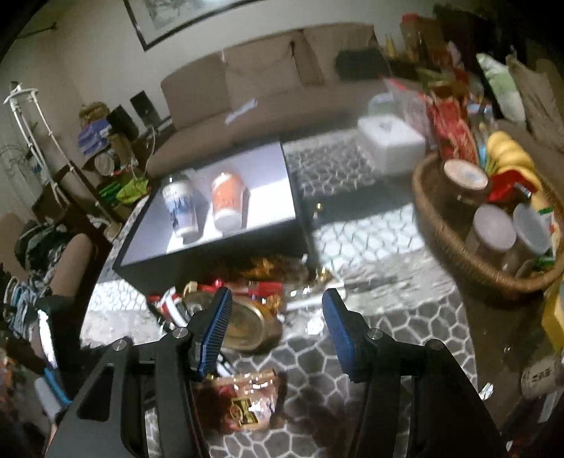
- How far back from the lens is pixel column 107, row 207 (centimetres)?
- 124.0 centimetres.
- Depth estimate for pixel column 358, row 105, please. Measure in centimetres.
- 95.4 centimetres.
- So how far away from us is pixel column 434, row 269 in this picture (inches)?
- 10.2 inches.
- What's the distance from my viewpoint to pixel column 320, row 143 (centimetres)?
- 60.7 centimetres.
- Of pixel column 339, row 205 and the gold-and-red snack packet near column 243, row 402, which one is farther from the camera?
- Pixel column 339, row 205.
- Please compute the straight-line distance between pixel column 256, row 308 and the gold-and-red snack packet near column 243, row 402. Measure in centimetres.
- 12.2 centimetres.
